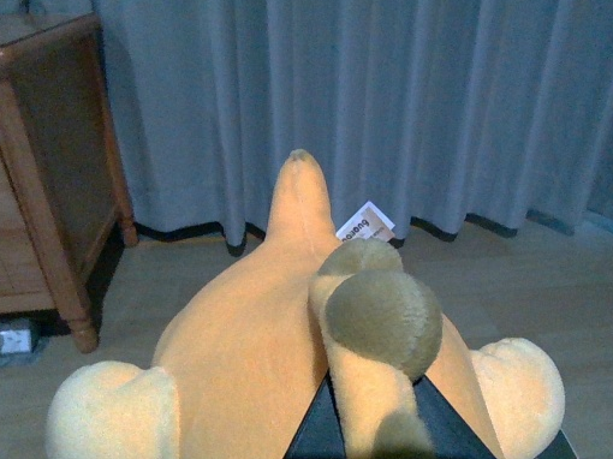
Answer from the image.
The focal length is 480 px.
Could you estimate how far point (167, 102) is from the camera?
Roughly 1041 mm

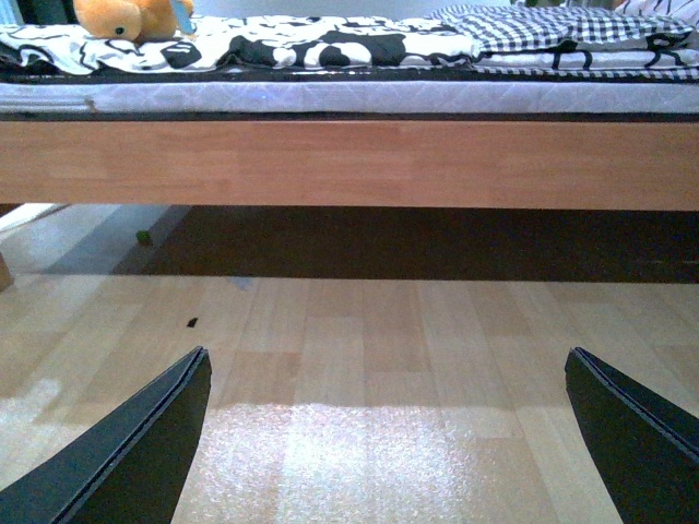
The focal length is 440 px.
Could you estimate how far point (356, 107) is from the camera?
Roughly 823 mm

